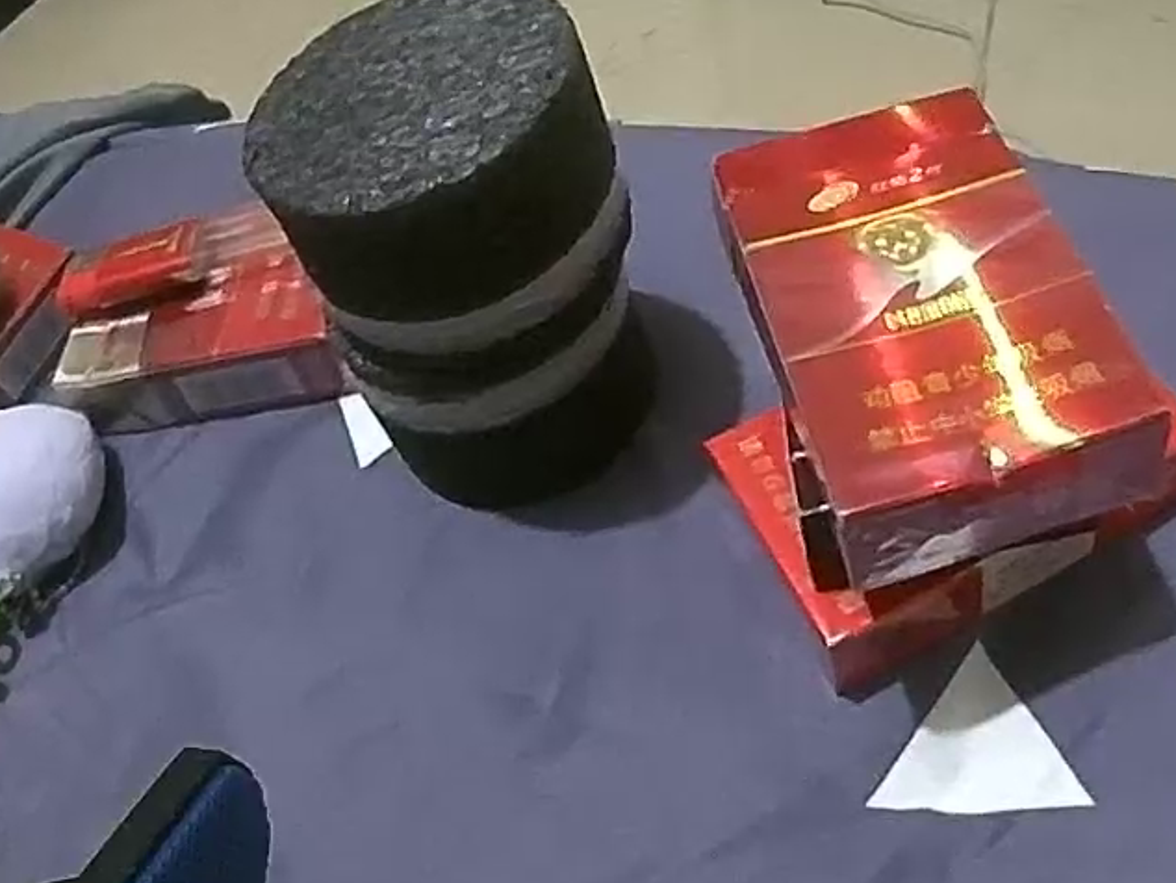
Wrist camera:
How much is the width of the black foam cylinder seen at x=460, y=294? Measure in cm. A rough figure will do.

6 centimetres

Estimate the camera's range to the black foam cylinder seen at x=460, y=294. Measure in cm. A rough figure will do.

20 centimetres

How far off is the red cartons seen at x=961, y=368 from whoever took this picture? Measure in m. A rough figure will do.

0.18 metres

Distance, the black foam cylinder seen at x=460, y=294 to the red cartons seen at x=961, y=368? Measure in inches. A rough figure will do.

3 inches

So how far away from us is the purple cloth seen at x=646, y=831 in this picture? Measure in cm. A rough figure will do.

21 centimetres

